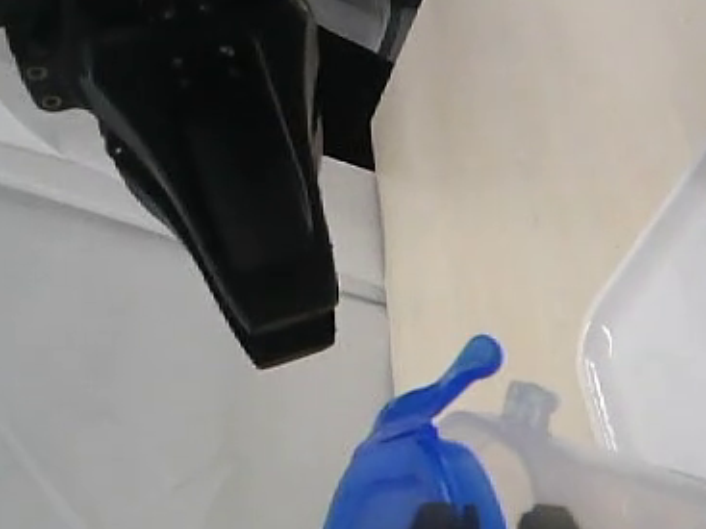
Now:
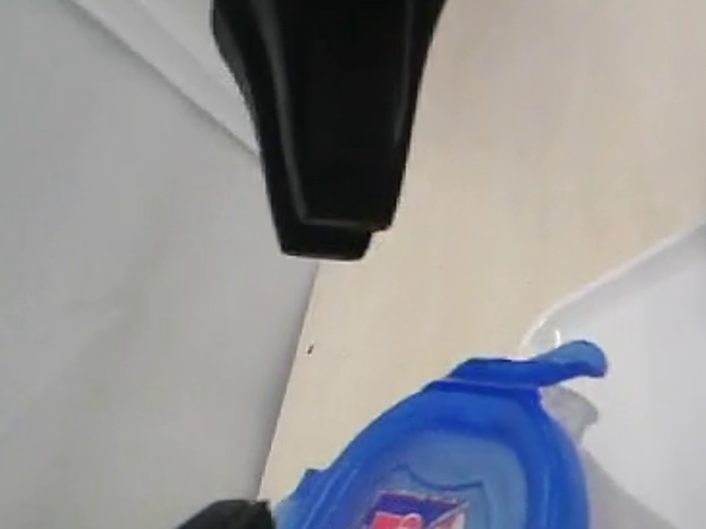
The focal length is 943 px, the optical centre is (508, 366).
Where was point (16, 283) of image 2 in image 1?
[131, 473]
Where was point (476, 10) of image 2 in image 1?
[443, 56]
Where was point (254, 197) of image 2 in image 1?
hidden
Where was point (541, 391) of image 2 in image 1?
moved
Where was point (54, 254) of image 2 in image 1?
[155, 434]
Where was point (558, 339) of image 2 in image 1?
[610, 330]
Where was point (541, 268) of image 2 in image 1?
[574, 269]
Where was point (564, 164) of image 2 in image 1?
[561, 162]
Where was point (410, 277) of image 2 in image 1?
[469, 326]
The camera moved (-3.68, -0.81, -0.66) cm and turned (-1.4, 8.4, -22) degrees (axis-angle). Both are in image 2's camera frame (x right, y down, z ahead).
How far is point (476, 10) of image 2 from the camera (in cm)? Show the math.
In image 1: (443, 56)
Lens distortion: small
With the camera's turn undone = (443, 56) rotated by (1.4, -8.4, 22) degrees = (433, -1)
Parallax in x = 433 - 476 = -43 px
Pixels from centre = 433 - 508 = -75 px
Depth = (focal length * move right - pixels from centre * move ahead) / parallax = (943 * (-3.68) - (-75) * (-0.66)) / (-43) = (-3470.24 - 49.5) / (-43) = -3519.74 / (-43) = 81.9 cm
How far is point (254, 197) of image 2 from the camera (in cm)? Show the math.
In image 1: hidden, so can't triangulate
Depth by eye ~ 76.9 cm
